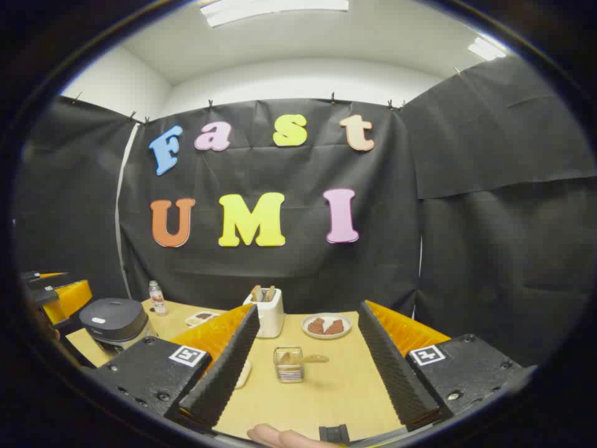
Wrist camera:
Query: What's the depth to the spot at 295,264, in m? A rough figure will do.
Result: 1.00 metres
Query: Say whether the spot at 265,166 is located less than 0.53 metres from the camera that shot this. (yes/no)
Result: no
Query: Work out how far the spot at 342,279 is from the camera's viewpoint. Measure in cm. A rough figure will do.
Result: 99 centimetres
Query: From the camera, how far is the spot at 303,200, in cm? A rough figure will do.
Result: 104 centimetres
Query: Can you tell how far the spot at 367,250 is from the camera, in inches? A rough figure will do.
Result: 39 inches
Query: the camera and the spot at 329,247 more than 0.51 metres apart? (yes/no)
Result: yes
